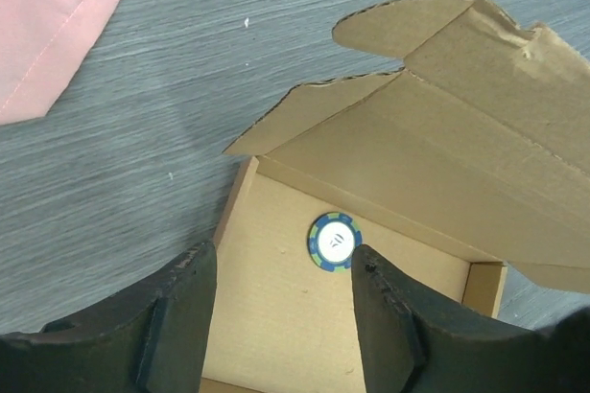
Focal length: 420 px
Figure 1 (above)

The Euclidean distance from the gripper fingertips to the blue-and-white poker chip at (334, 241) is 0.132 m.
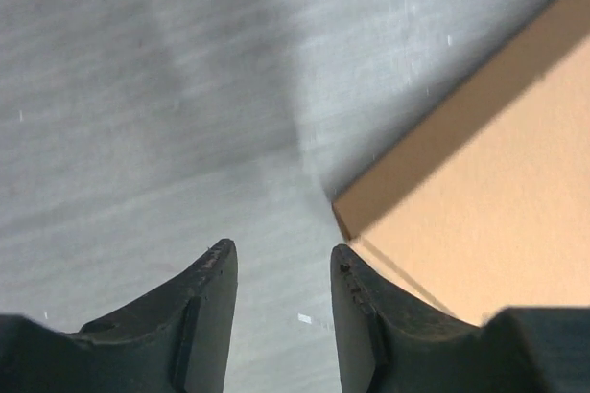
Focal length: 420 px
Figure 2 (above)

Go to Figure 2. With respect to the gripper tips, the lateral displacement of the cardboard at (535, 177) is 0.102 m to the right.
